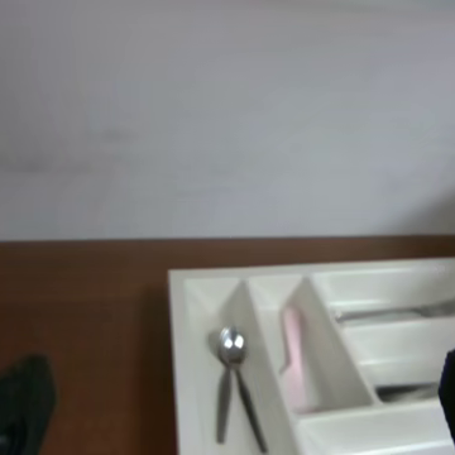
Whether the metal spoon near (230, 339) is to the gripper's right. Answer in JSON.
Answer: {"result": false}
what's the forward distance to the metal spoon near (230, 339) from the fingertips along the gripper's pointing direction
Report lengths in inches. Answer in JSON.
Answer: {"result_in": 11.0}
